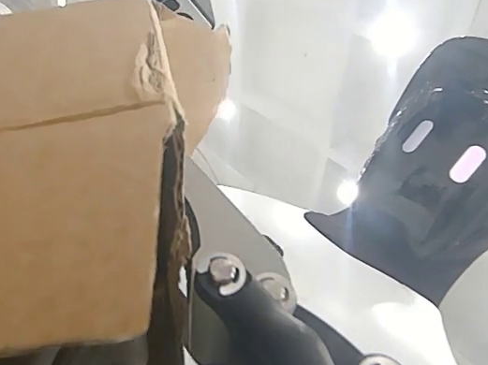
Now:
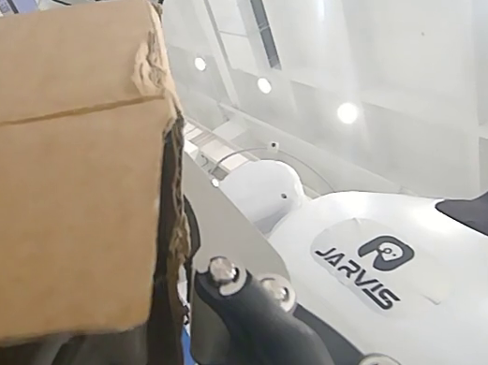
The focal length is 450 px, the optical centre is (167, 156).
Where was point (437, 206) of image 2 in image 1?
[305, 215]
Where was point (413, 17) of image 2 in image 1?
[302, 37]
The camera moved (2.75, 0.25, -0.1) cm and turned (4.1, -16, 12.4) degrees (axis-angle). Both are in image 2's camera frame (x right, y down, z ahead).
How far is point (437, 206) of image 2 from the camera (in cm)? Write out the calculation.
Same point in image 1: (305, 215)
Lens distortion: too large to triangulate
Depth: about 35.7 cm
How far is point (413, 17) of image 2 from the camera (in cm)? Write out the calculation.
Same point in image 1: (302, 37)
Lens distortion: too large to triangulate
Depth: about 429.4 cm
